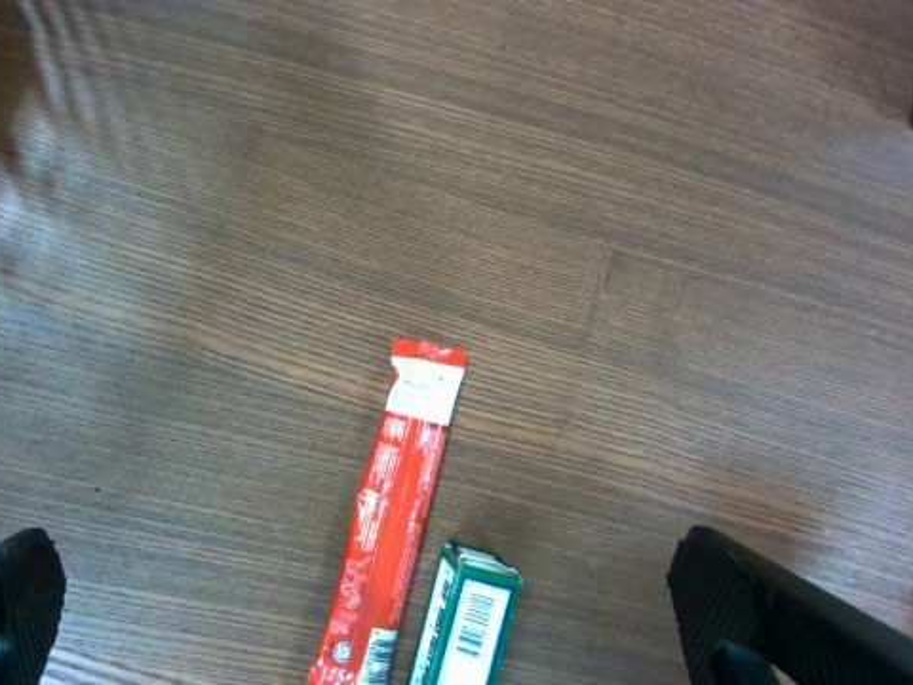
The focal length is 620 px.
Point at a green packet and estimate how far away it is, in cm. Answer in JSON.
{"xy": [476, 587], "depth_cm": 22.4}
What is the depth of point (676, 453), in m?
0.27
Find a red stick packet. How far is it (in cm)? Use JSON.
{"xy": [430, 364], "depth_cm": 25.3}
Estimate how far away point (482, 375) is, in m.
0.27
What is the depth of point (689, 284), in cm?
28.2
